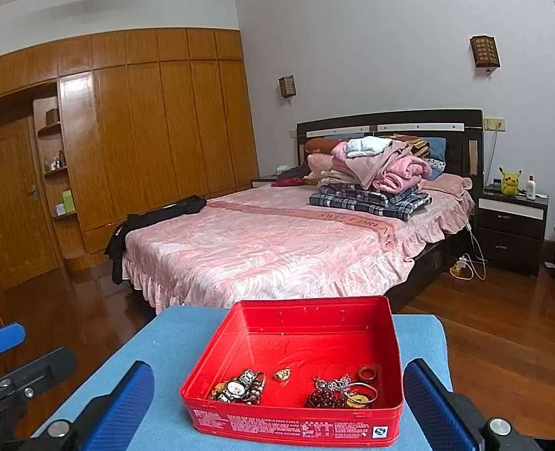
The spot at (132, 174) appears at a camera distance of 306.7 cm.
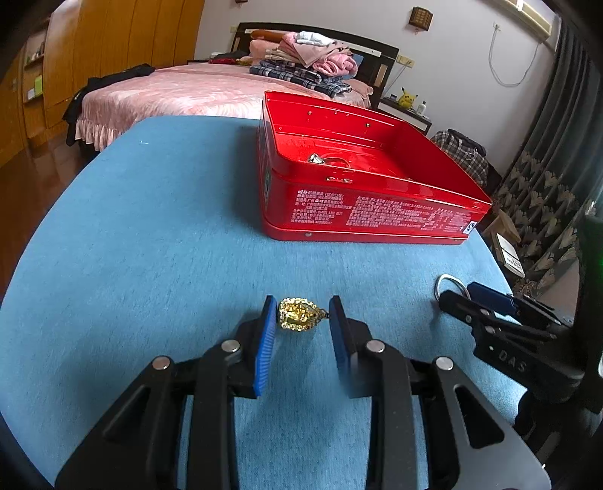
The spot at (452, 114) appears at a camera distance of 163.5 cm.
